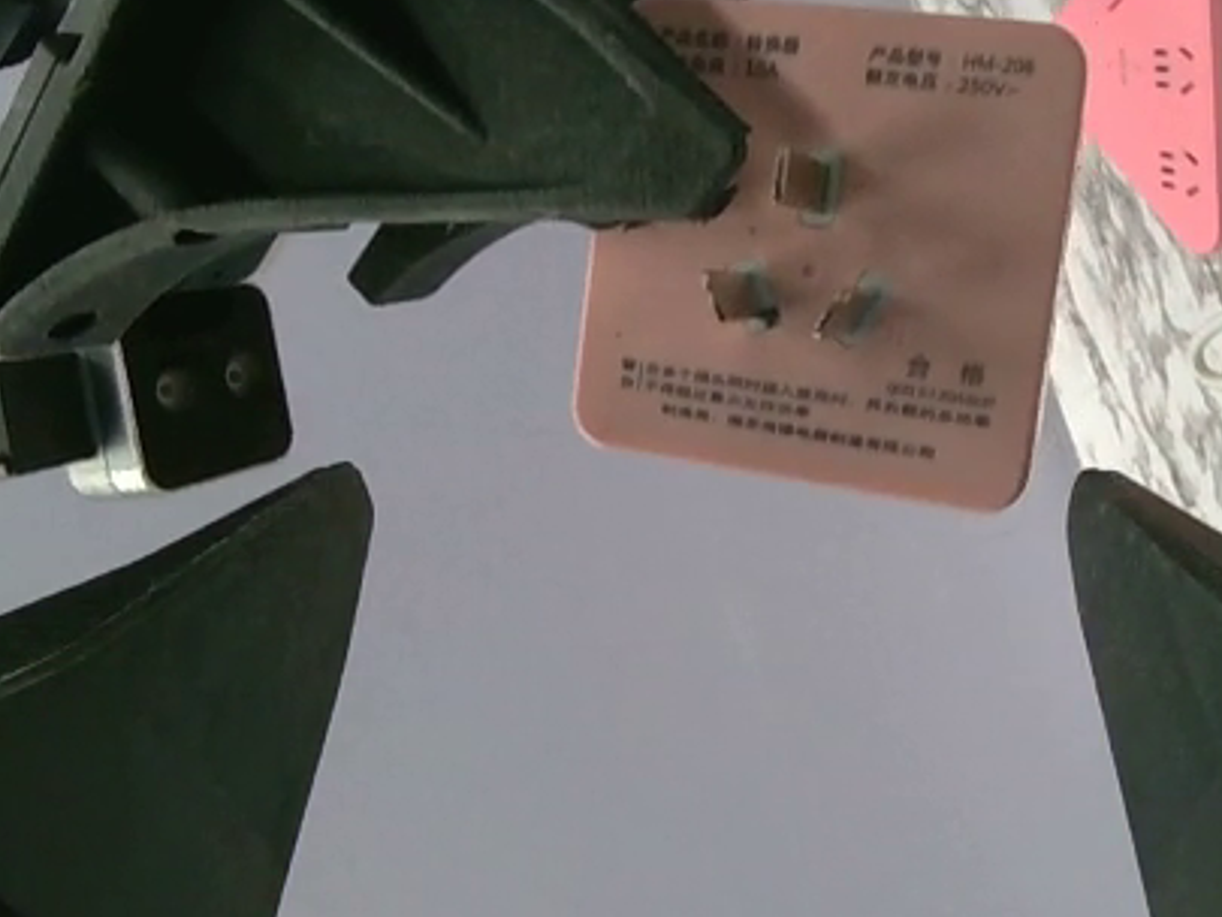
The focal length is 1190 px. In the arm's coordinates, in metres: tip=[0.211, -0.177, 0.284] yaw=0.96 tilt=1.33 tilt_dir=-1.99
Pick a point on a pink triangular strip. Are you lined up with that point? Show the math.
Pink triangular strip: pixel (1178, 67)
Spot straight below the gripper: (846, 471)
Error right in the picture ≈ -0.218 m, after correcting for the viewing angle (in raw pixels, the point is right of the landing spot)
Error up in the picture ≈ -0.213 m, after correcting for the viewing angle (in raw pixels, the point is above the landing spot)
Picture right, in the arm's axes = (cos(yaw), sin(yaw)) = (cos(0.96), sin(0.96)) = (0.574, 0.819)
Picture up, in the arm's axes = (-sin(yaw), cos(yaw)) = (-0.819, 0.574)
Move = error right * picture right + error up * picture up = -0.218 * (0.574, 0.819) + (-0.213) * (-0.819, 0.574) = (0.049, -0.301) m
Target = tip + move = (0.211, -0.177) + (0.049, -0.301) = (0.260, -0.478) m
Distance to move = sqrt(0.049^2 + (-0.301)^2) = 0.305 m
Lined up (within 0.02 m)? 0.305 >= 0.02, so no
